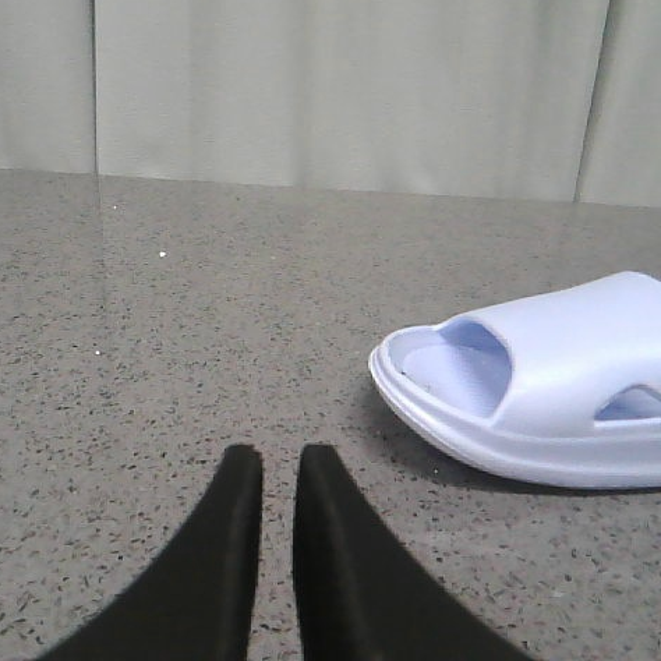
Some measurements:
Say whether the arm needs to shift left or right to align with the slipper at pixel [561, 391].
right
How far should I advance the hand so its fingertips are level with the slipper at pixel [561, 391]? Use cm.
12
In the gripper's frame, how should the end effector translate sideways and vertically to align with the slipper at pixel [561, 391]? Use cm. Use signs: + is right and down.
(10, 5)
